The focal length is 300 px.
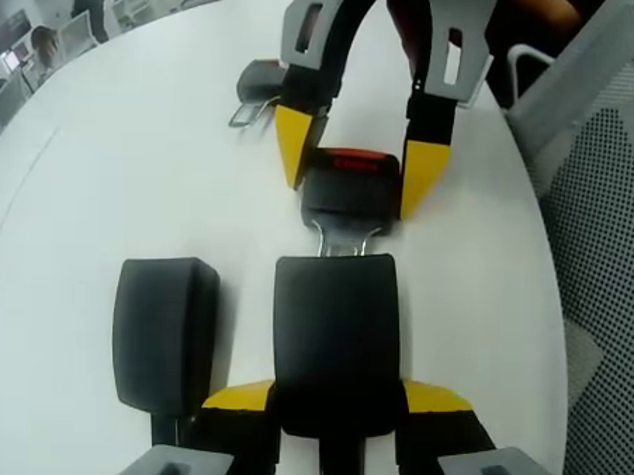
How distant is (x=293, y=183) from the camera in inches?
6.36

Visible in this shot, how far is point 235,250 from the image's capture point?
6.15 inches

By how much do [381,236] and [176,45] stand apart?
408mm

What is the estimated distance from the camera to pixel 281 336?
0.106m

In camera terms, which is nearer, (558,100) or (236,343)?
(236,343)

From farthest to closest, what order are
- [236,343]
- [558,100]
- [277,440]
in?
1. [558,100]
2. [236,343]
3. [277,440]

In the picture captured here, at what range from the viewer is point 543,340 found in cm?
11.6

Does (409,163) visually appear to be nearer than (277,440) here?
No

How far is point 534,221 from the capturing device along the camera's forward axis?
0.150 m

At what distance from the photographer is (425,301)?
135 mm

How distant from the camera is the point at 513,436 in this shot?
0.311 feet

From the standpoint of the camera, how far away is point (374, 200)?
0.476ft

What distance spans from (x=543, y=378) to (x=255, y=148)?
22.4 cm

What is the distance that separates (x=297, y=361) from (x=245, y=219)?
0.297ft

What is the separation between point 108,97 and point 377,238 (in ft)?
1.208

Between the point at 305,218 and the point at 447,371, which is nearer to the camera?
the point at 447,371

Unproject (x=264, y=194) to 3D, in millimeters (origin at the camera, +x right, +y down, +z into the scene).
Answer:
(-31, -25, 173)

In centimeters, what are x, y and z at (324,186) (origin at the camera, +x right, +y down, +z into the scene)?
(0.3, -2.6, 14.9)

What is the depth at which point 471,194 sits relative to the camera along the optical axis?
0.535 ft

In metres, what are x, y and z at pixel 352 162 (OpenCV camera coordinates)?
(0.018, -0.039, 0.152)

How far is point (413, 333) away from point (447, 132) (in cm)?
9.6

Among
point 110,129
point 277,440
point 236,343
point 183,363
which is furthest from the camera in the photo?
point 110,129

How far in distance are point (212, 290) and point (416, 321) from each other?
0.098m
